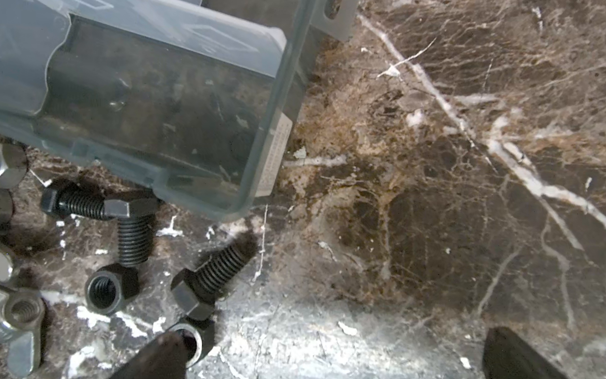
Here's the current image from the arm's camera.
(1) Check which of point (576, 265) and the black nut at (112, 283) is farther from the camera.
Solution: The black nut at (112, 283).
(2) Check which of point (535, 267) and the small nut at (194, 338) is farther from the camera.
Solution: The small nut at (194, 338).
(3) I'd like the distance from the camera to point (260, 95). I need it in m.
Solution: Around 0.170 m.
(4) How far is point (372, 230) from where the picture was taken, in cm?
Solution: Around 15.8 cm.
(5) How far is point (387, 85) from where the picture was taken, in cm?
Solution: Around 15.7 cm.
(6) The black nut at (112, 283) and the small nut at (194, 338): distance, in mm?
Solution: Around 56 mm.
